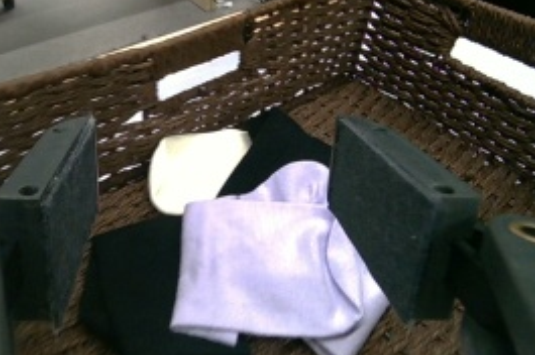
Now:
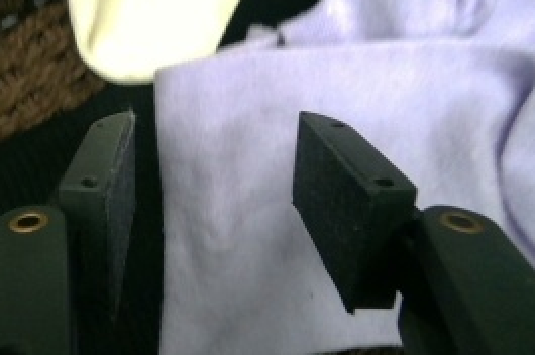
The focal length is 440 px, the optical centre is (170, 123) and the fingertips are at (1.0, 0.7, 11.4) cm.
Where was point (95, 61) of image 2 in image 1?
[158, 204]
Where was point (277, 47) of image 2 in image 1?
[236, 199]
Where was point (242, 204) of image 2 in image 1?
[216, 257]
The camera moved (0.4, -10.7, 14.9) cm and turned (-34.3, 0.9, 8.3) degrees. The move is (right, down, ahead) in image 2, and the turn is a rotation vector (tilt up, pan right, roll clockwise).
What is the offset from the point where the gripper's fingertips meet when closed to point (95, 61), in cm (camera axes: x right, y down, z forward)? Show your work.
Match in image 1: (158, 204)
Lens distortion: small
Without the rotation = (158, 204) rotated by (34.3, -0.9, -8.3) degrees = (142, -69)
Shift in y = -69 - 61 = -130 px
Pixels from centre = -69 - 123 = -192 px
Depth = (focal length * move down - pixels from centre * move ahead) / shift = (440 * (-10.7) - (-192) * 14.9) / (-130) = (-4708 - (-2860.8)) / (-130) = -1847.2 / (-130) = 14.2 cm
Right of the camera = (x - centre x) * depth / focal length = (95 - 170) * 14.2 / 440 = -2.4 cm
Down from the camera = (y - centre y) * depth / focal length = (61 - 123) * 14.2 / 440 = -2.0 cm
Offset = (right, down, depth) - fingertips = (-2.4, -2.0, 14.2) - (1.0, 0.7, 11.4) = (-3.4, -2.7, 2.8) cm
Between the fingers? no
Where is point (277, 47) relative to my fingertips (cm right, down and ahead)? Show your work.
Match in image 1: (236, 199)
Lens distortion: small
Without the rotation = (236, 199) rotated by (34.3, -0.9, -8.3) degrees = (225, -88)
Shift in y = -88 - 47 = -135 px
Pixels from centre = -88 - 123 = -211 px
Depth = (focal length * move down - pixels from centre * move ahead) / shift = (440 * (-10.7) - (-211) * 14.9) / (-135) = (-4708 - (-3143.9)) / (-135) = -1564.1 / (-135) = 11.6 cm
Right of the camera = (x - centre x) * depth / focal length = (277 - 170) * 11.6 / 440 = 2.8 cm
Down from the camera = (y - centre y) * depth / focal length = (47 - 123) * 11.6 / 440 = -2.0 cm
Offset = (right, down, depth) - fingertips = (2.8, -2.0, 11.6) - (1.0, 0.7, 11.4) = (1.8, -2.7, 0.2) cm
Between the fingers? no
